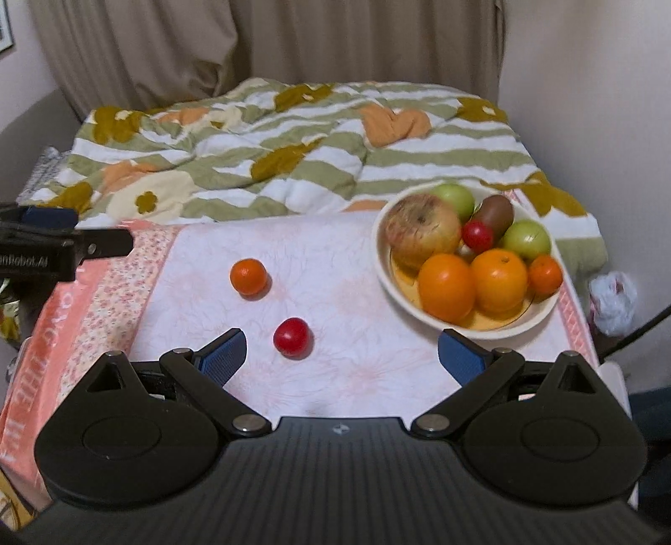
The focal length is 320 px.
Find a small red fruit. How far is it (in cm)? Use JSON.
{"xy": [293, 336], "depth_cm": 25.6}
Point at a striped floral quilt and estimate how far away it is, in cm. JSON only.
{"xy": [293, 137], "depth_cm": 85.2}
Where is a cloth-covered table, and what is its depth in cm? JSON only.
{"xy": [356, 260], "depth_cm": 33.0}
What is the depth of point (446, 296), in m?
0.231
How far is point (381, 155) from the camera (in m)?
0.792
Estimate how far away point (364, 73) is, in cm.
122.4
